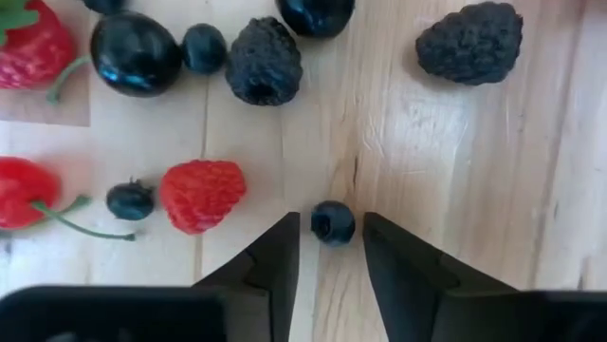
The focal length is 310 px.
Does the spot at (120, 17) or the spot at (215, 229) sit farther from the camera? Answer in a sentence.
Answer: The spot at (215, 229) sits farther back.
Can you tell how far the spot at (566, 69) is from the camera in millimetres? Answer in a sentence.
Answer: It's 96 millimetres away.
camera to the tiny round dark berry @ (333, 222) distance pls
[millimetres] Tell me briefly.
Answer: 99 millimetres, roughly.
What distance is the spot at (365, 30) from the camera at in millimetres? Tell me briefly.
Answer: Approximately 99 millimetres.
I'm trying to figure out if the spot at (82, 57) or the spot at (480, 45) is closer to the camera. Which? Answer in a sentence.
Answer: It looks like the spot at (480, 45) is nearer.
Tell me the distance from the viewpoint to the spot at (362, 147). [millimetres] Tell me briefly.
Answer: 104 millimetres.
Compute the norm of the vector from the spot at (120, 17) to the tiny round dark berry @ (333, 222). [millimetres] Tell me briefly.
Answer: Just about 87 millimetres.
